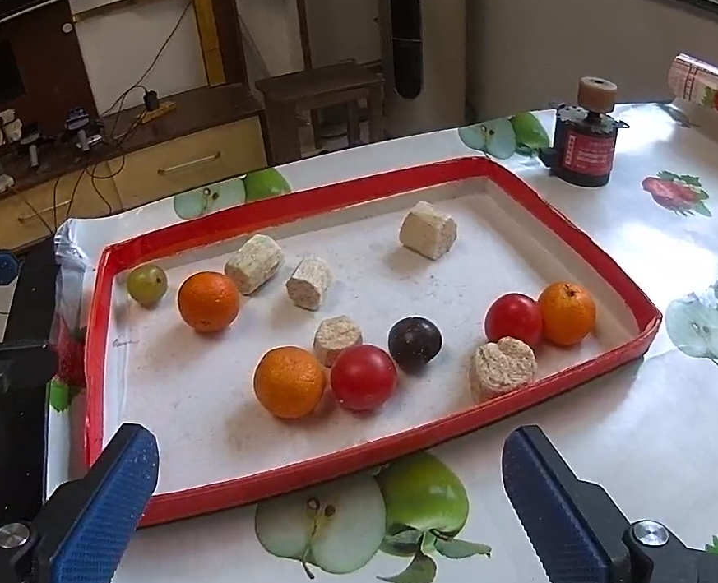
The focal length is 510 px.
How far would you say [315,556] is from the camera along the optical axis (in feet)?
0.626

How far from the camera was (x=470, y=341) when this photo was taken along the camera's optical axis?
0.276 metres

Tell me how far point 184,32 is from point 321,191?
1889mm

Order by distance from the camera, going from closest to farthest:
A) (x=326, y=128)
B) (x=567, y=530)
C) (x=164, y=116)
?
(x=567, y=530), (x=164, y=116), (x=326, y=128)

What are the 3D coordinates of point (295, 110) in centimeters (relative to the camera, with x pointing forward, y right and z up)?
(149.5, -19.2, 56.2)

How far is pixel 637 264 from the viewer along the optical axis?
32.3 cm

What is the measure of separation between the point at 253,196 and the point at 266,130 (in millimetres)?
1482

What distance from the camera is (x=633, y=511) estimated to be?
0.628ft

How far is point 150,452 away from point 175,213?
0.301 metres

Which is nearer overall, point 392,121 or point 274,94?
point 274,94

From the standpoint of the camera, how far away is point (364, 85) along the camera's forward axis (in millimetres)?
1540

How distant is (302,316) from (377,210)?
0.119 meters

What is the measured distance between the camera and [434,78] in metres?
1.917

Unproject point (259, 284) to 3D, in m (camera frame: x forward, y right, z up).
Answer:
(0.311, -0.062, 0.004)

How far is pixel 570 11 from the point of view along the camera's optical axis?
147.3cm

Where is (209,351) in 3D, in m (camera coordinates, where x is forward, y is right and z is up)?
(0.279, -0.085, -0.034)

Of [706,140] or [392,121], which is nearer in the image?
[706,140]

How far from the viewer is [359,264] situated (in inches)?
13.11

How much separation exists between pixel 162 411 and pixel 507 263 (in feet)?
0.758

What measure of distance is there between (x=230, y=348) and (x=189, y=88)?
2033 millimetres

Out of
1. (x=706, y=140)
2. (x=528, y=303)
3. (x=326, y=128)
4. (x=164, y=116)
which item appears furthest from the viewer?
(x=326, y=128)

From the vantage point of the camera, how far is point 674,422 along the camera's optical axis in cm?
22.4

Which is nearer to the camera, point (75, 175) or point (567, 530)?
point (567, 530)
